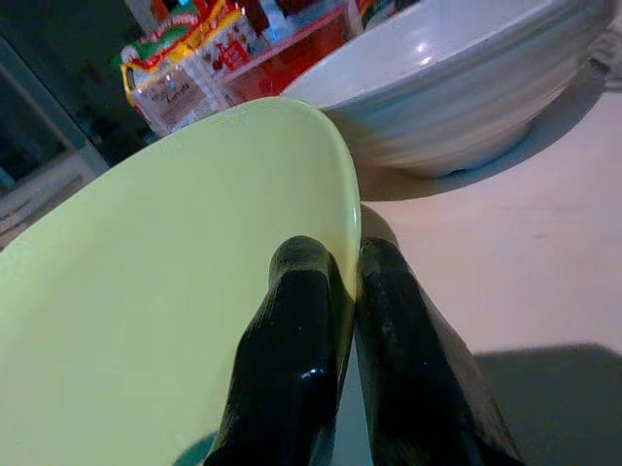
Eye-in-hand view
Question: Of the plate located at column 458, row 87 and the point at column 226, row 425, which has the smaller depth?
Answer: The point at column 226, row 425 is nearer the lens.

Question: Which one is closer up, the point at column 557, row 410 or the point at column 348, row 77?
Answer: That's the point at column 557, row 410.

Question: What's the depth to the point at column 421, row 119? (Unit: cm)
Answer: It's about 14.0cm away.

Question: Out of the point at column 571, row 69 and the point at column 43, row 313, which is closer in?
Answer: The closer one is the point at column 571, row 69.

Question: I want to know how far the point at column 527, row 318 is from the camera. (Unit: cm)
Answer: It's roughly 11.1cm from the lens.

